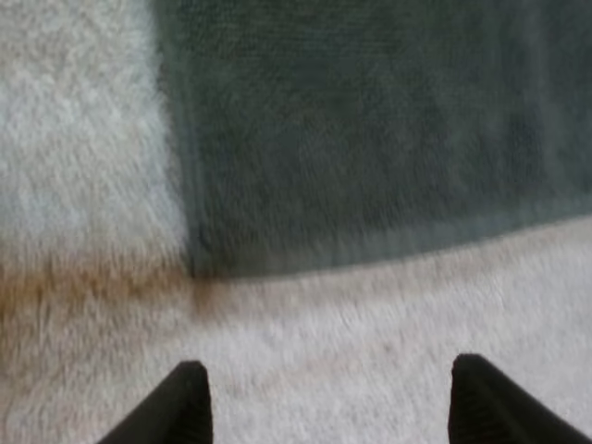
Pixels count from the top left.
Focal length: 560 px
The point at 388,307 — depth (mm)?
214 millimetres
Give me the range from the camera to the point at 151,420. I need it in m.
0.079 metres
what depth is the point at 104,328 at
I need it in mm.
161 millimetres
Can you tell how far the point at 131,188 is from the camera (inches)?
6.3 inches
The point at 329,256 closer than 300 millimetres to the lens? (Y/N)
Y
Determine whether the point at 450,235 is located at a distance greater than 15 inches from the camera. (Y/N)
N
